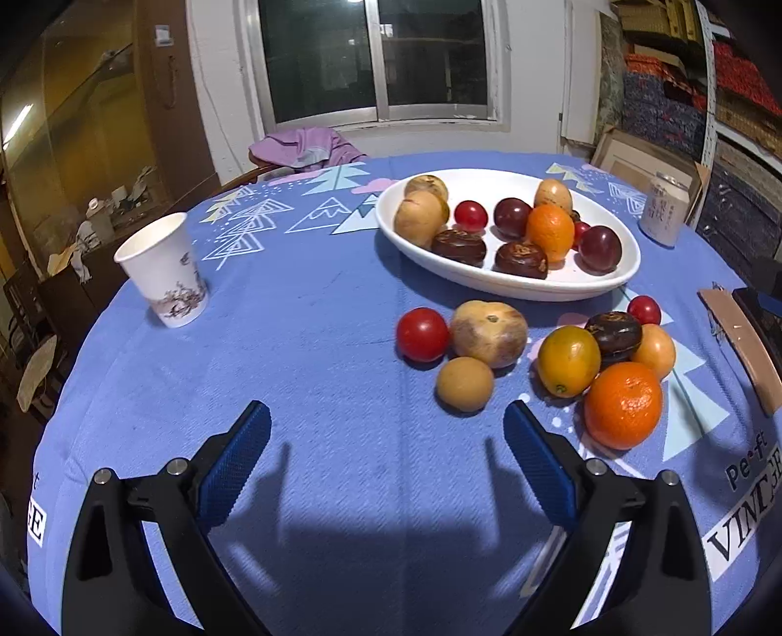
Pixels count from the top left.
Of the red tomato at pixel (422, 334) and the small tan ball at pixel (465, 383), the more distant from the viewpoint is the red tomato.
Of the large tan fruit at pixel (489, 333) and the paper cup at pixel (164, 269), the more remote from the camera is the paper cup.
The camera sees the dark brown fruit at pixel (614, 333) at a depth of 140 millimeters.
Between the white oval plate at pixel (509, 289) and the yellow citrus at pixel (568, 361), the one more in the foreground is the yellow citrus.
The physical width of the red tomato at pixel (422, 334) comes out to 30 millimeters.
